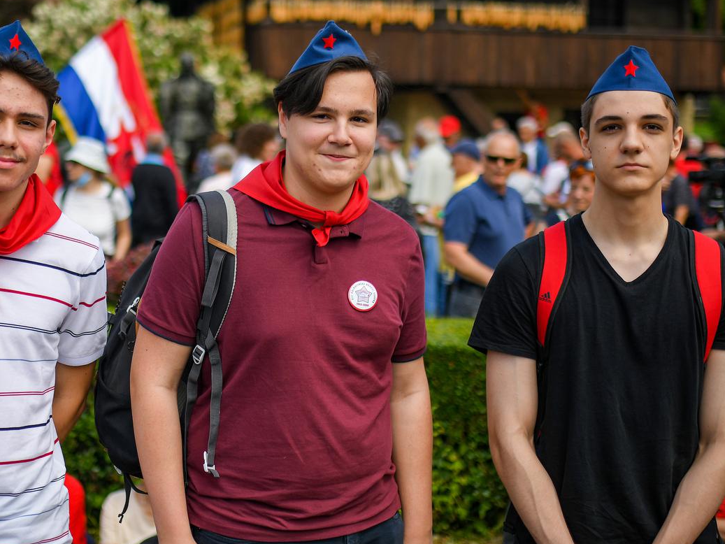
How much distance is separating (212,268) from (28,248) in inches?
22.2

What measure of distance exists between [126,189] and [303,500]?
1064 cm

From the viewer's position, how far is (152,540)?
4586 millimetres

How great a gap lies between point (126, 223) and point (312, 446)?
6.66 m

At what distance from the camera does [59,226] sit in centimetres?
283

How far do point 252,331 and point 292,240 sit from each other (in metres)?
0.25

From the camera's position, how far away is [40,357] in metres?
2.71

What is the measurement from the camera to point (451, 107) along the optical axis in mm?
25999

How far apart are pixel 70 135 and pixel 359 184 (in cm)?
944

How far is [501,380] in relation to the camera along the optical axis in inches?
113

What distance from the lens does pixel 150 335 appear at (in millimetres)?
2529

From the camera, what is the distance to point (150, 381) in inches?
99.5

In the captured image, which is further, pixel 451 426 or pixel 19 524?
pixel 451 426

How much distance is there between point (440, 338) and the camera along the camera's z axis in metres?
5.92

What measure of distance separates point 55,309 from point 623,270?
1490 mm

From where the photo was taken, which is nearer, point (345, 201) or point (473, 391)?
point (345, 201)

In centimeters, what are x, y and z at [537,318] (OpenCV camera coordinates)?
(46, 12, 284)

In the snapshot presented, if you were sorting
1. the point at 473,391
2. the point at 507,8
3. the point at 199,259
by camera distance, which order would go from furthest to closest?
the point at 507,8, the point at 473,391, the point at 199,259

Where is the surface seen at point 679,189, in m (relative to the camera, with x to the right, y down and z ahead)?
(2.75, -0.72, 9.51)

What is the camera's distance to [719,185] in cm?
869

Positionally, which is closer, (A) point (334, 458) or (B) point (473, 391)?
(A) point (334, 458)

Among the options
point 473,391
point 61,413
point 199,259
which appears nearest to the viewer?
point 199,259

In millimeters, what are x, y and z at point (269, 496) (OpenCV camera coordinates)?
(-220, 529, 2514)
